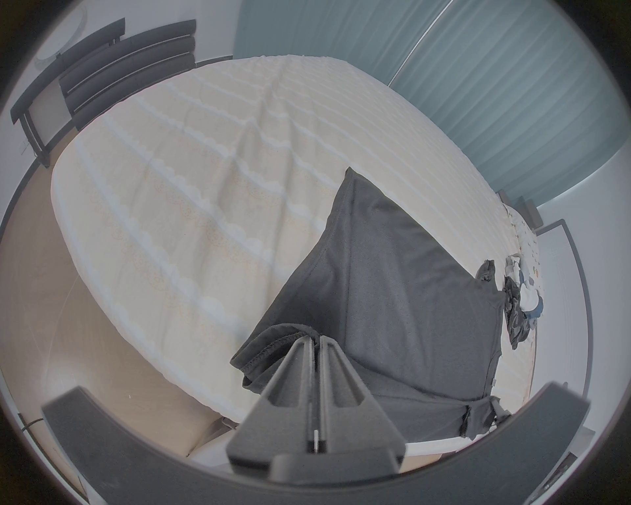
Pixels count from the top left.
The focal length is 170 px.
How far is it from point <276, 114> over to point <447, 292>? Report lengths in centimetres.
That's roughly 46.1 cm.
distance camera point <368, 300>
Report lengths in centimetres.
19.9 cm.
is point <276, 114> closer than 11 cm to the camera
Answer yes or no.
no
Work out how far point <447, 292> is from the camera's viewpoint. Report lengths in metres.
It's 0.258 m away.
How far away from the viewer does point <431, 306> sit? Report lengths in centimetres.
23.3 cm.
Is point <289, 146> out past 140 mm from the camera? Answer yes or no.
yes
